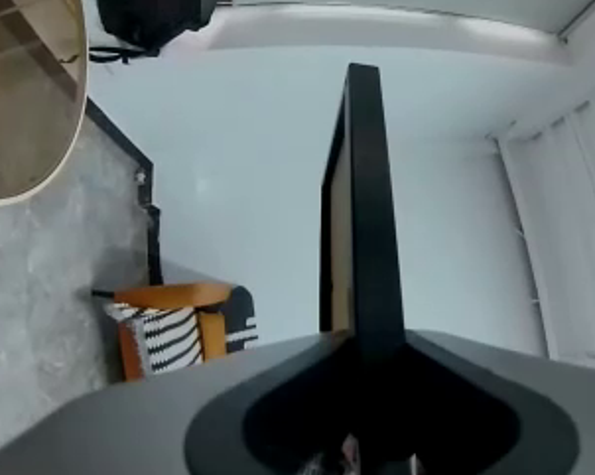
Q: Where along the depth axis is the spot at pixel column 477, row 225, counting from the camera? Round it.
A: About 182 centimetres.
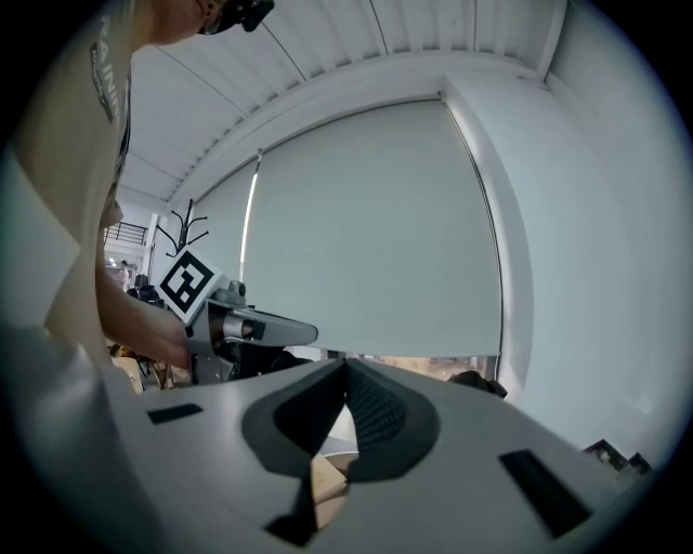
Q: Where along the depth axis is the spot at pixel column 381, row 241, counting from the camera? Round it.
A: About 81 centimetres.
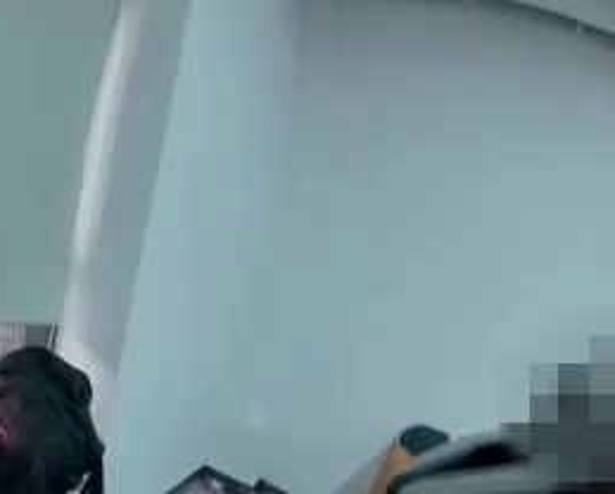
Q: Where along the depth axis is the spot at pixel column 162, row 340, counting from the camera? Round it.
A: About 90 centimetres.
